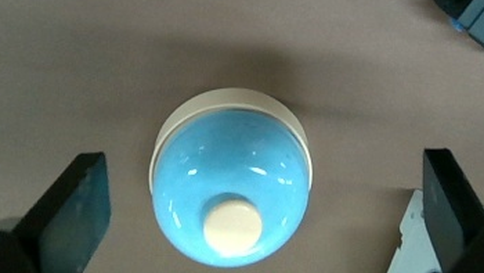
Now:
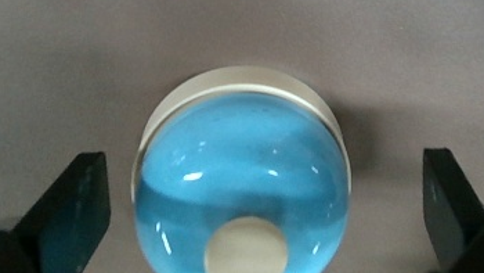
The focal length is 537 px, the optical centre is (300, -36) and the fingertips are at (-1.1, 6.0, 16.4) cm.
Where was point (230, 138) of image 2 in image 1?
[221, 144]
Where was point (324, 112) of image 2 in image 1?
[293, 123]
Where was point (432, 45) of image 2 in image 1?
[373, 69]
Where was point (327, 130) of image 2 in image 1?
[294, 139]
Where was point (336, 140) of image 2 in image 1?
[301, 145]
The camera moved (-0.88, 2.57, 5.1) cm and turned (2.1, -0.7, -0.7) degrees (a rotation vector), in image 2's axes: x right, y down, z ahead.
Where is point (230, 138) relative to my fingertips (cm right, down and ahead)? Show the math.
Match in image 1: (221, 144)
Lens distortion: small
Without the rotation = (221, 144) rotated by (-2.1, 0.7, 0.7) degrees = (224, 165)
Parallax in y = 165 - 138 = 27 px
Pixels from centre = 165 - (-36) = 201 px
Depth = (focal length · move down - pixels from centre · move ahead) / parallax = (537 · 2.57 - 201 · 5.1) / 27 = (1380.09 - 1025.1) / 27 = 354.99 / 27 = 13.1 cm
Right of the camera = (x - centre x) · depth / focal length = (230 - 300) · 13.1 / 537 = -1.7 cm
Down from the camera = (y - centre y) · depth / focal length = (138 - (-36)) · 13.1 / 537 = 4.2 cm
From the fingertips = (right, down, depth) - fingertips = (-1.7, 4.2, 13.1) - (-1.1, 6.0, 16.4) = (-0.6, -1.8, -3.3) cm
Is that point where the fingertips would close? no
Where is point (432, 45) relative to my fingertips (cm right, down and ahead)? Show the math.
Match in image 1: (373, 69)
Lens distortion: small
Without the rotation = (373, 69) rotated by (-2.1, 0.7, 0.7) degrees = (379, 91)
Parallax in x = 379 - 432 = -53 px
Pixels from centre = 379 - 300 = 79 px
Depth = (focal length · move right - pixels from centre · move ahead) / parallax = (537 · (-0.88) - 79 · 5.1) / (-53) = (-472.56 - 402.9) / (-53) = -875.46 / (-53) = 16.5 cm
Right of the camera = (x - centre x) · depth / focal length = (432 - 300) · 16.5 / 537 = 4.1 cm
Down from the camera = (y - centre y) · depth / focal length = (45 - (-36)) · 16.5 / 537 = 2.5 cm
From the fingertips = (right, down, depth) - fingertips = (4.1, 2.5, 16.5) - (-1.1, 6.0, 16.4) = (5.2, -3.5, 0.1) cm
Is that point where the fingertips would close? no
